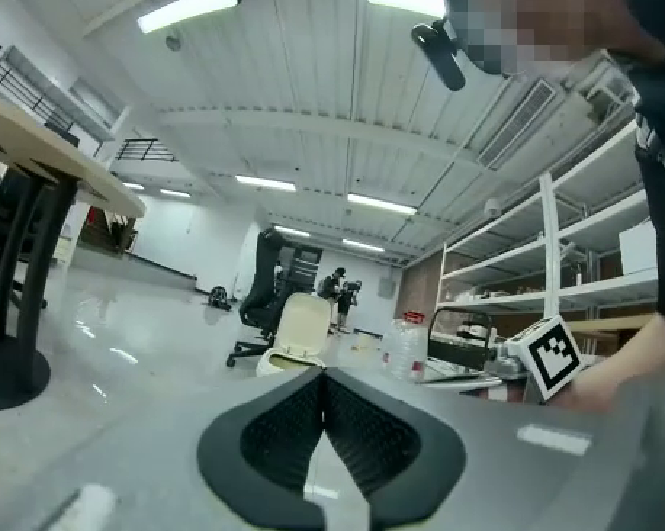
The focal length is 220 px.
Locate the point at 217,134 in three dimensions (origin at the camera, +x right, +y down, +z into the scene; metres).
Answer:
(-2.006, -2.320, 3.216)

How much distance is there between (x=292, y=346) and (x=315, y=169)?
3664mm

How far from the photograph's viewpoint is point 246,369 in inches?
56.31

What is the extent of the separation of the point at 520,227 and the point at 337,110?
2539mm

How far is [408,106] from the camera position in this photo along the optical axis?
211.7cm

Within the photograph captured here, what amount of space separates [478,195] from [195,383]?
14.072 ft

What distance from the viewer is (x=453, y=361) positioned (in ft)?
5.098

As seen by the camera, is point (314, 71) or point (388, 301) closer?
point (314, 71)

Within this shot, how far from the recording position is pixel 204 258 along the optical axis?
16.639 ft

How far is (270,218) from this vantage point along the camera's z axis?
19.710 feet

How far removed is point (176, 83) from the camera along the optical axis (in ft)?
6.944

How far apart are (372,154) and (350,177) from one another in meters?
0.804

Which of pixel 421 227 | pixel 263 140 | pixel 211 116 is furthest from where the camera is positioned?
pixel 421 227

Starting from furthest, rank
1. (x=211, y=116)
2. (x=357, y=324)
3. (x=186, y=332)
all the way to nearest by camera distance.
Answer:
(x=357, y=324) → (x=211, y=116) → (x=186, y=332)

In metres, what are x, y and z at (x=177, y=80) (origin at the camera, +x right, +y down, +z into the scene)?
(-2.116, -2.591, 2.073)

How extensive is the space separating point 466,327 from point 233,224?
5329mm

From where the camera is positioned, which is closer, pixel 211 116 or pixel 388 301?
pixel 211 116

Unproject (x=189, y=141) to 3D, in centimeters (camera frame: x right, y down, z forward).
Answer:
(-280.2, -246.6, 349.0)

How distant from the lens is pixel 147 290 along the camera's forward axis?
2.960m

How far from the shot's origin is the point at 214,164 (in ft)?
13.973

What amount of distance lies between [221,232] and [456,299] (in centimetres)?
524.2

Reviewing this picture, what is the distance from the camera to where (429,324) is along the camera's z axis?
15.699 ft
